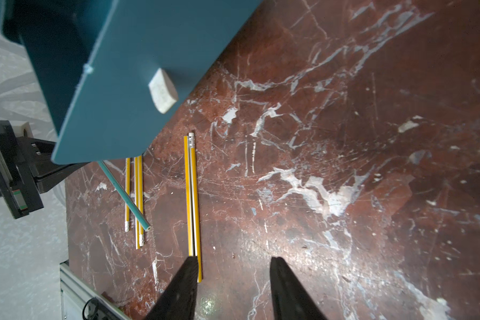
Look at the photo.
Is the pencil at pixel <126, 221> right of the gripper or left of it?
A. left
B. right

A. left

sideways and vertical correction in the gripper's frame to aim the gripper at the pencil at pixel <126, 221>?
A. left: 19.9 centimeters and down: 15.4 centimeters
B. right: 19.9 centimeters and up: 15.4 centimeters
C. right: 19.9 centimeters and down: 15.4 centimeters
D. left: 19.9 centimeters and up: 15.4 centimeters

A. left: 19.9 centimeters and down: 15.4 centimeters

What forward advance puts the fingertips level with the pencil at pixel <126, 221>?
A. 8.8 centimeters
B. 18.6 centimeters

B. 18.6 centimeters

